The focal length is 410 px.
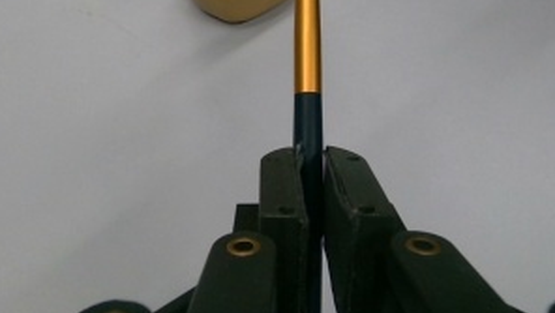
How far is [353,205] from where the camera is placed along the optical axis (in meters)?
0.079

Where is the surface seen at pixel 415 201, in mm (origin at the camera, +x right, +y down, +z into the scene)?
(69, 23, 206)

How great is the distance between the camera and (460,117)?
0.233 metres

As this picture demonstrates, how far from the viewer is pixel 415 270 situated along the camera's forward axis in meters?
0.064

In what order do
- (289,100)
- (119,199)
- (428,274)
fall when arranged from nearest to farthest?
(428,274)
(119,199)
(289,100)

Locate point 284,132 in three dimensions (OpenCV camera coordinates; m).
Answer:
(0.003, -0.014, 0.228)

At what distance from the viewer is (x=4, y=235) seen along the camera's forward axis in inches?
7.71

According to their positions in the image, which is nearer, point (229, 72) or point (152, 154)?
point (152, 154)

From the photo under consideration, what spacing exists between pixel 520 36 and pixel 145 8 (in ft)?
0.826

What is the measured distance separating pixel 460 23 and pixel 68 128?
0.256 m

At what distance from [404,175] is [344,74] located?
0.075 meters

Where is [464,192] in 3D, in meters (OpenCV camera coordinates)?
(0.095, 0.018, 0.209)

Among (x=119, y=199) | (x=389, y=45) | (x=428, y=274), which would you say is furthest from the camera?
(x=389, y=45)

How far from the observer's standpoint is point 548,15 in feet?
0.907

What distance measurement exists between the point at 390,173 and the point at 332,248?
0.135 metres

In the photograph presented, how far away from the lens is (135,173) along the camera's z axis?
21.4 centimetres

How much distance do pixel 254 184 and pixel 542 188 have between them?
5.82 inches

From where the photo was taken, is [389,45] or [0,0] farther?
[0,0]

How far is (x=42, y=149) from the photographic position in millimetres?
222

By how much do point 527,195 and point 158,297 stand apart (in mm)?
187

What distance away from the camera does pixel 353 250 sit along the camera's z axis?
7.6cm

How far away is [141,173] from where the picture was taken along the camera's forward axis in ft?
0.703
